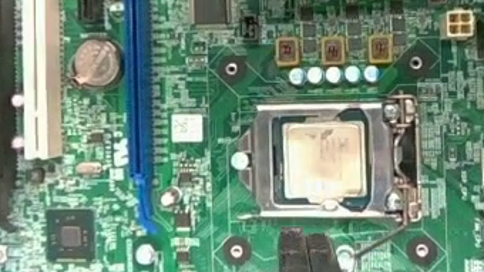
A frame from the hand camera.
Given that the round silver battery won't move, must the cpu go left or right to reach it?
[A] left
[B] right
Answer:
A
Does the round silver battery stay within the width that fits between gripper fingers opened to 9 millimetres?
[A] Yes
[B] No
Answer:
B
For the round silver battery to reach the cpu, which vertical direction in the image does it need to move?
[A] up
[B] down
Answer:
B
